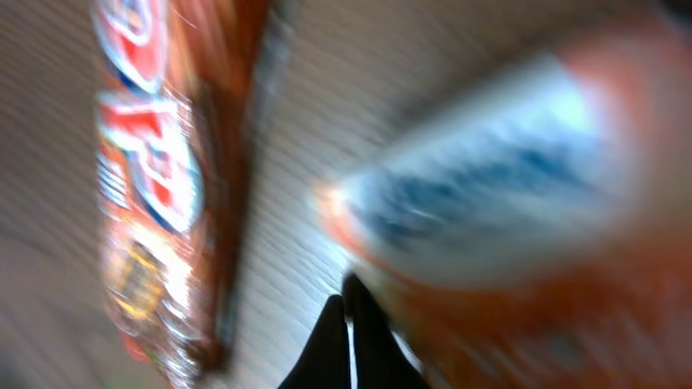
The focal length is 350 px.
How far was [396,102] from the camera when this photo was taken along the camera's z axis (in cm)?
7.8

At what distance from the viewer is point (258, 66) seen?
83 millimetres

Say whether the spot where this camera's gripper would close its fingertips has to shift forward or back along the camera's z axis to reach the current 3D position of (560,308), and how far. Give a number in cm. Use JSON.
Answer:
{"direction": "back", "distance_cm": 2.2}

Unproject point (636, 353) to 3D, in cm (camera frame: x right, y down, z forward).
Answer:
(5.9, 3.2, 7.0)

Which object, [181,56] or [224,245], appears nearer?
[181,56]

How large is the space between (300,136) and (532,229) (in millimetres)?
57

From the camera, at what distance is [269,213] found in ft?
0.32

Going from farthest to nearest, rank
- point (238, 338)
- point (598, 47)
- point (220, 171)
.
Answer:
point (238, 338)
point (220, 171)
point (598, 47)

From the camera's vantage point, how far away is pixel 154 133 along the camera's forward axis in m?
0.08

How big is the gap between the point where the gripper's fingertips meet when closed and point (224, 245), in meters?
0.04

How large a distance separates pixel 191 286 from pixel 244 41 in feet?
0.21

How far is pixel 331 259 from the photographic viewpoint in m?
0.10

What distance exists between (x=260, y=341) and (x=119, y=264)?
0.162 ft

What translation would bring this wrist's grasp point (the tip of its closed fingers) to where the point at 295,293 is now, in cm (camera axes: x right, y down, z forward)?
(-1.4, -0.5, 0.8)

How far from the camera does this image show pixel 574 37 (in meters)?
0.06

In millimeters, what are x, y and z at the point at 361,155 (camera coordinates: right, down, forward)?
(5, -9, 84)

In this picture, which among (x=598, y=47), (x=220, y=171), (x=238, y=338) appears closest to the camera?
(x=598, y=47)

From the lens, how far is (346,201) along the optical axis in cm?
8.7

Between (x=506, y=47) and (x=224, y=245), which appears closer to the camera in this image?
(x=506, y=47)

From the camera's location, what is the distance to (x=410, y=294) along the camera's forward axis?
0.283 ft

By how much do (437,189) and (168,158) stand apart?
0.06 m

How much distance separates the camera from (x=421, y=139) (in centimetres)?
7.6

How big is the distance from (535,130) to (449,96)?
0.059 feet

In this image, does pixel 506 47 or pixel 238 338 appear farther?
pixel 238 338

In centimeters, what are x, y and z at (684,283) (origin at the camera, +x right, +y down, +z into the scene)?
(6.3, 1.7, 6.4)

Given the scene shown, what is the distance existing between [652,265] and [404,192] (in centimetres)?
4.8

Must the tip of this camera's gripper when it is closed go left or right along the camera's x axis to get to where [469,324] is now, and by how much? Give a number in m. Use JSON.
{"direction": "right", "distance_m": 0.030}
